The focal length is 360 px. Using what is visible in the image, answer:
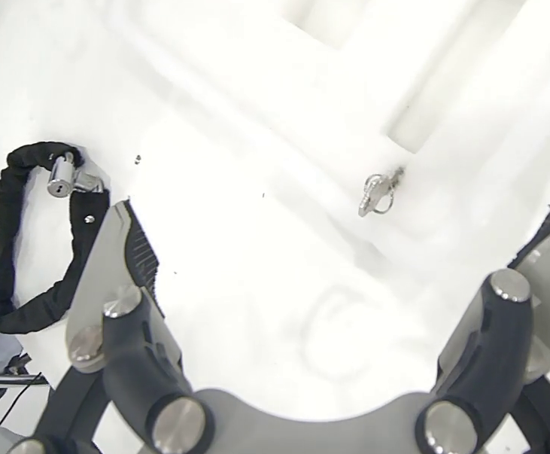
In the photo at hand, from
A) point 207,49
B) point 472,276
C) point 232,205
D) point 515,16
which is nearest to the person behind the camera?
point 515,16

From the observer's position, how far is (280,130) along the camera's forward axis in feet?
0.729

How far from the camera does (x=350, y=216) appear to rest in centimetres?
21.6

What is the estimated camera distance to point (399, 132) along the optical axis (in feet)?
0.634

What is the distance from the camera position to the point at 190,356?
336 mm

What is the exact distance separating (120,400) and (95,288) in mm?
35

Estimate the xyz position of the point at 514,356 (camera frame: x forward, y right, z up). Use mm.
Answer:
(69, 48, -27)

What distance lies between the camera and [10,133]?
442 mm

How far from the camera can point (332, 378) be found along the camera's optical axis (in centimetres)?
26.7

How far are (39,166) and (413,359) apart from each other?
1.279 ft

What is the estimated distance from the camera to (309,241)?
0.860ft

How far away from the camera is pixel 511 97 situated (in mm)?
159

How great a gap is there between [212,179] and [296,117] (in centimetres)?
10.8

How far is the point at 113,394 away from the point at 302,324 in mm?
205

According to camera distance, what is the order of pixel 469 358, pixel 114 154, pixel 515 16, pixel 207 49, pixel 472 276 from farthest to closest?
1. pixel 114 154
2. pixel 207 49
3. pixel 472 276
4. pixel 515 16
5. pixel 469 358

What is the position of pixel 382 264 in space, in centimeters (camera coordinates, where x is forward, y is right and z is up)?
(23.6, 7.1, -2.5)

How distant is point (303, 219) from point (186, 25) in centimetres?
16.2

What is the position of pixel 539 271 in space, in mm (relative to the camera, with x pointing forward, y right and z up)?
(76, 62, -11)

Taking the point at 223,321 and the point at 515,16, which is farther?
the point at 223,321

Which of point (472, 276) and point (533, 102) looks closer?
point (533, 102)

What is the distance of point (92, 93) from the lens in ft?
1.191

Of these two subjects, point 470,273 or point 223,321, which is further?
point 223,321

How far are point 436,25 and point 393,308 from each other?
17.6 centimetres
